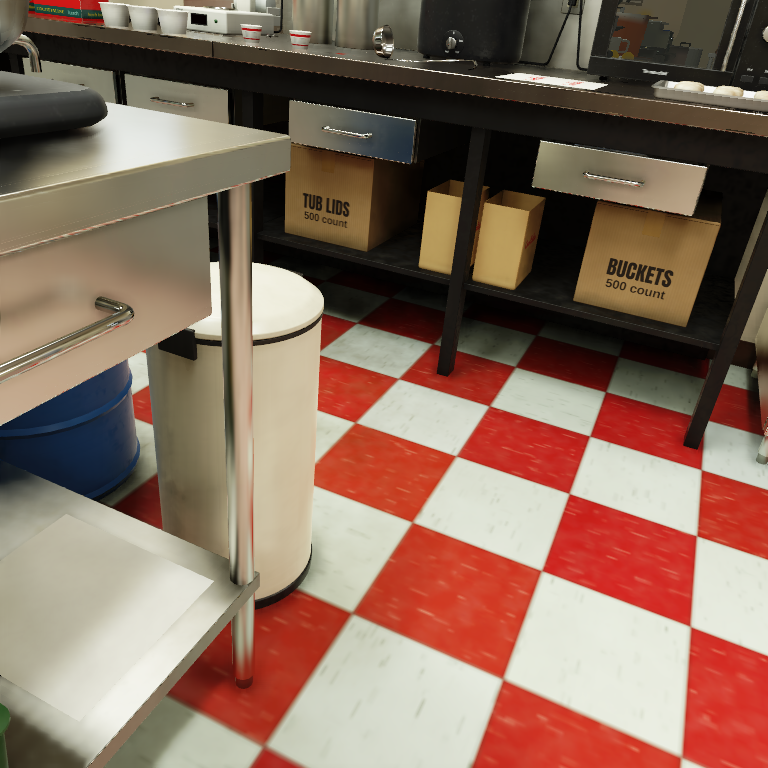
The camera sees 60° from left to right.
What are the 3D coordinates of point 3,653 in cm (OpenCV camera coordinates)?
(-49.9, 35.3, 87.8)

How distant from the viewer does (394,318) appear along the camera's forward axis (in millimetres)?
2557

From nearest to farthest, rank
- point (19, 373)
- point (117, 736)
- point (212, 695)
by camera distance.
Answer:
point (19, 373) → point (117, 736) → point (212, 695)

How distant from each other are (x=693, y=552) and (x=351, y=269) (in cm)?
186.9

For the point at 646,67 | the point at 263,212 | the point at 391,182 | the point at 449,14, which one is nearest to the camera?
the point at 646,67

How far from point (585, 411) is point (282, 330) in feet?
4.305

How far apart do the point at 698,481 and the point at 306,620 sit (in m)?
1.133

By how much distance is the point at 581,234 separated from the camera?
247.0cm

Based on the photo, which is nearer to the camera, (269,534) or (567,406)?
(269,534)

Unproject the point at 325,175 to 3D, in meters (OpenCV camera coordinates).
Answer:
(-0.188, -0.671, 2.155)

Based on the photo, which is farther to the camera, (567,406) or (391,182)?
(391,182)

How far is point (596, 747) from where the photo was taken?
1.105 metres

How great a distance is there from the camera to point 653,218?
70.76 inches

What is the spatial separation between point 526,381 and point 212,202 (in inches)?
53.86

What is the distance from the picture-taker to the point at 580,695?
118.8cm

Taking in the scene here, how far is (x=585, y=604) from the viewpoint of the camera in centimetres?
137.7

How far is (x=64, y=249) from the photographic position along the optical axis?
1.705 ft

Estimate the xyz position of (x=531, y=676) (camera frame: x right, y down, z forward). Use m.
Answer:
(0.267, 0.530, 1.214)

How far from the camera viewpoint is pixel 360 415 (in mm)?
1932

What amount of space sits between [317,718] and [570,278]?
1.558 m

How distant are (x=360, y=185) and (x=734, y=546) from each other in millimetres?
1457

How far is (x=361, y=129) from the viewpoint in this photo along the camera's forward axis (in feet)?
6.329

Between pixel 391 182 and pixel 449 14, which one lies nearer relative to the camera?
pixel 449 14
